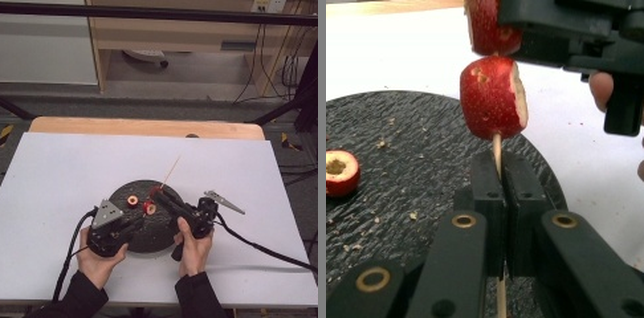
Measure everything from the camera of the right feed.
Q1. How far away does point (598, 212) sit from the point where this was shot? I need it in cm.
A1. Around 23.4 cm.

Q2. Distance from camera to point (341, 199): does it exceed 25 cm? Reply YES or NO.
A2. NO.

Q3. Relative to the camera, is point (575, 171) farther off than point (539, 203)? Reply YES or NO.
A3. YES.

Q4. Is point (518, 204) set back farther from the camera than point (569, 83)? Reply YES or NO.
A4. NO.

